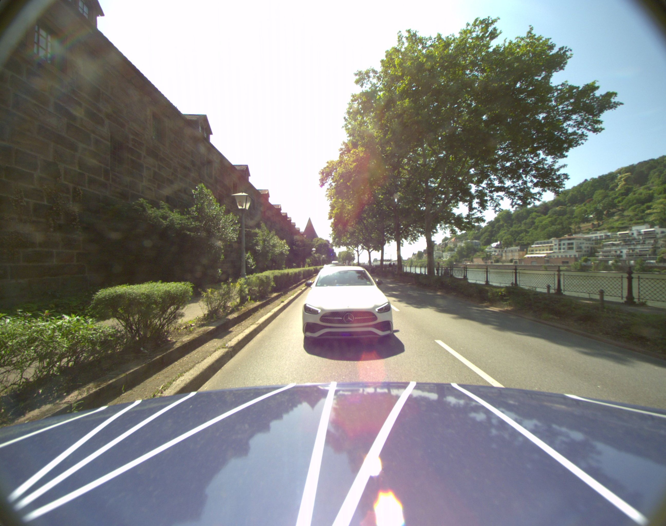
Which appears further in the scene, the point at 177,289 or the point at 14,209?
the point at 177,289

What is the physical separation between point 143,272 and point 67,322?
2854mm

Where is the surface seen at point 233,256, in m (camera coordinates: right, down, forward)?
(-7.89, -0.68, 18.35)

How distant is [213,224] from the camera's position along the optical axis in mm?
11209

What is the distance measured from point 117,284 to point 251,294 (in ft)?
16.2

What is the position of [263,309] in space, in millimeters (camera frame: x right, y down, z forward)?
(-2206, 1385, 7319)

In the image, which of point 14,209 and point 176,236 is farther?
point 176,236

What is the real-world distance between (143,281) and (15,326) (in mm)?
3493

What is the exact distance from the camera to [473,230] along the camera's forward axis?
93.2 ft

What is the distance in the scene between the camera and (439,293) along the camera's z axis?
42.5ft

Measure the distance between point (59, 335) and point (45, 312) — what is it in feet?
16.0

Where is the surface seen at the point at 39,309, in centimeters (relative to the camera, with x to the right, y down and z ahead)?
(-761, 113, 604)

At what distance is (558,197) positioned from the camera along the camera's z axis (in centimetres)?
1557

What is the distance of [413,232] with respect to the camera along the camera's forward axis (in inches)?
1663

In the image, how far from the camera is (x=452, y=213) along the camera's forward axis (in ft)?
90.0

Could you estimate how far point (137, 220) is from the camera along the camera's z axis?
771 cm

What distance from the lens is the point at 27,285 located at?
594 cm

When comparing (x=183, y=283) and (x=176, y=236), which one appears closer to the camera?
(x=176, y=236)

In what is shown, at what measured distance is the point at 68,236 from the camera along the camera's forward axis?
22.4ft

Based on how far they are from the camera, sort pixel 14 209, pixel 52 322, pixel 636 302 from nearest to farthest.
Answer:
pixel 52 322
pixel 14 209
pixel 636 302

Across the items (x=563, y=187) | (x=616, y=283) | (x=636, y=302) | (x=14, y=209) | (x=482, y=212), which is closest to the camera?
(x=14, y=209)

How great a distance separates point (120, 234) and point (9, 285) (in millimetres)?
2673

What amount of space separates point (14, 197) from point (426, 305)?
491 inches
